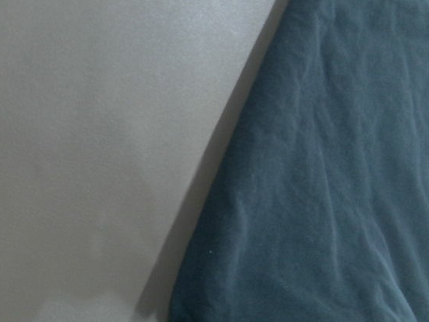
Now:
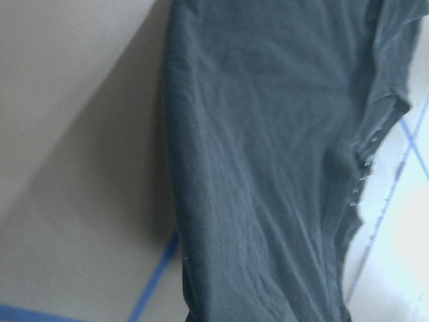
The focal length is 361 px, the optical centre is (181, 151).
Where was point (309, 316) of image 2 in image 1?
out of view
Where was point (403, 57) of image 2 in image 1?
out of view
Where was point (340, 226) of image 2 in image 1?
out of view
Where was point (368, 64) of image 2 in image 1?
out of view
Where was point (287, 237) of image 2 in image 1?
out of view
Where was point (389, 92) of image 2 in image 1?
out of view
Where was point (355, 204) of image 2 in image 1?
out of view
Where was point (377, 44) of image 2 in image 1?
out of view
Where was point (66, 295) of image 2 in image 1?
out of view
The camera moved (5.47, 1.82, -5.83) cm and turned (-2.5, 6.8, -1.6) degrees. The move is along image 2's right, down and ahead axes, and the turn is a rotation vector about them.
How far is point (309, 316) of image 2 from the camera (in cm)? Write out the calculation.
In image 1: out of view, so can't triangulate
Estimated depth ~ 37.3 cm
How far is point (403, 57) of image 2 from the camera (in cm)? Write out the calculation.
In image 1: out of view, so can't triangulate
Estimated depth ~ 47.8 cm
